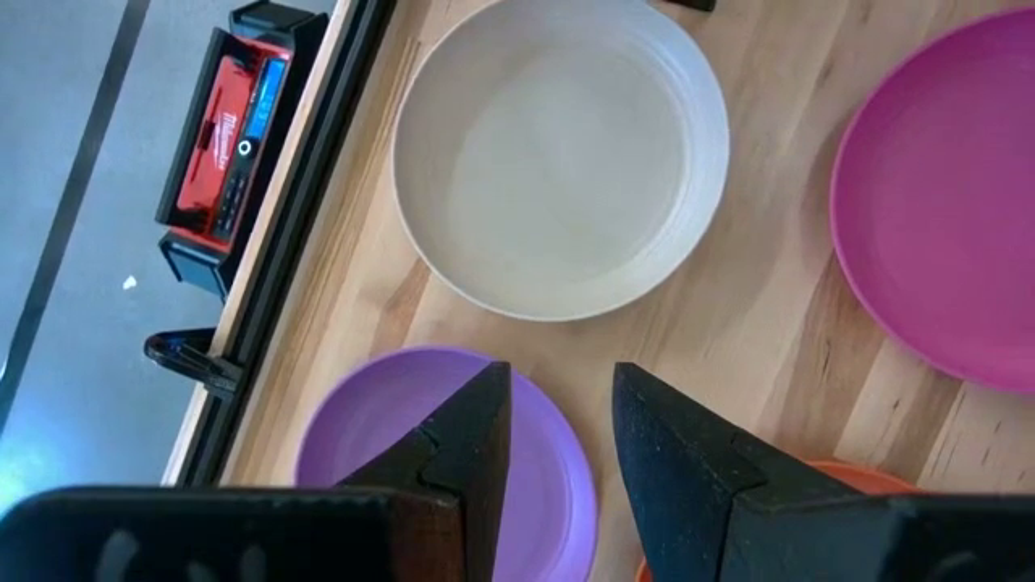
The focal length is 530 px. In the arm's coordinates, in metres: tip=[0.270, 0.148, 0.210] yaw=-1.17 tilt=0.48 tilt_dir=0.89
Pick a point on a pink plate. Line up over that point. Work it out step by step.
Pink plate: at (932, 199)
Going straight down, the gripper lands at: (624, 350)
Offset right in the picture ≈ 0.170 m
Offset up in the picture ≈ 0.083 m
Picture right, in the arm's axes = (cos(yaw), sin(yaw)) = (cos(-1.17), sin(-1.17)) = (0.390, -0.921)
Picture up, in the arm's axes = (-sin(yaw), cos(yaw)) = (0.921, 0.390)
Move = offset right · picture right + offset up · picture up = 0.170 · (0.390, -0.921) + 0.083 · (0.921, 0.390) = (0.143, -0.124) m
Target = tip + move = (0.270, 0.148) + (0.143, -0.124) = (0.413, 0.024) m
Distance to move = √(0.143² + (-0.124)²) = 0.189 m
Lined up before moving (within 0.02 m)? 0.189 ≥ 0.02, so no
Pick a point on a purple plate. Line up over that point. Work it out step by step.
Purple plate: at (397, 388)
Going straight down, the gripper lands at: (624, 350)
Offset right in the picture ≈ -0.144 m
Offset up in the picture ≈ -0.026 m
Picture right, in the arm's axes = (cos(yaw), sin(yaw)) = (cos(-1.17), sin(-1.17)) = (0.390, -0.921)
Picture up, in the arm's axes = (-sin(yaw), cos(yaw)) = (0.921, 0.390)
Move = offset right · picture right + offset up · picture up = -0.144 · (0.390, -0.921) + (-0.026) · (0.921, 0.390) = (-0.080, 0.122) m
Target = tip + move = (0.270, 0.148) + (-0.080, 0.122) = (0.190, 0.270) m
Distance to move = √((-0.080)² + 0.122²) = 0.146 m
Lined up before moving (within 0.02 m)? 0.146 ≥ 0.02, so no
